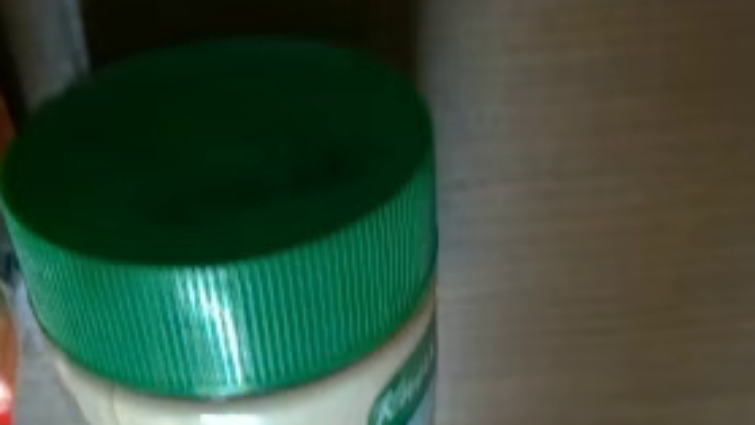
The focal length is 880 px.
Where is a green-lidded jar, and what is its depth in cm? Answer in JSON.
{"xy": [217, 177], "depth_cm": 12.4}
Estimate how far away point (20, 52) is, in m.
0.158
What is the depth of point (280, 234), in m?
0.113
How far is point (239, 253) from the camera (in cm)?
11.1
